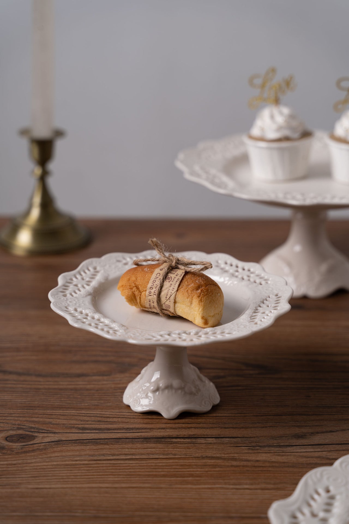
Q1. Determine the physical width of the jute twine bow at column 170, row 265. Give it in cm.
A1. 6.6

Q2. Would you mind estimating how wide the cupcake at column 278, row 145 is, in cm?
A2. 7.1

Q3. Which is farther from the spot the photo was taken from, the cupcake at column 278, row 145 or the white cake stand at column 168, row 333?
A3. cupcake

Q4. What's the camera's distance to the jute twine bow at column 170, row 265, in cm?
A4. 76.7

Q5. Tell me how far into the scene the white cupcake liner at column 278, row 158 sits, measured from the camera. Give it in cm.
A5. 99.0

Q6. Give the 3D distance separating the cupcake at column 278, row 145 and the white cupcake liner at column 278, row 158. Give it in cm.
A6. 2.0

